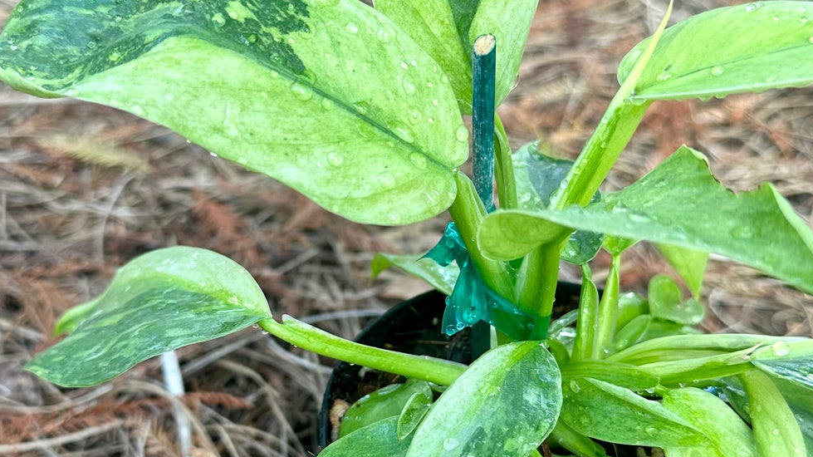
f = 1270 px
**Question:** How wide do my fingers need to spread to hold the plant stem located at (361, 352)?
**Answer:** Around 0.6 cm, I'd say.

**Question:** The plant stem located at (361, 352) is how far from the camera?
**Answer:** Depth: 37.0 cm.

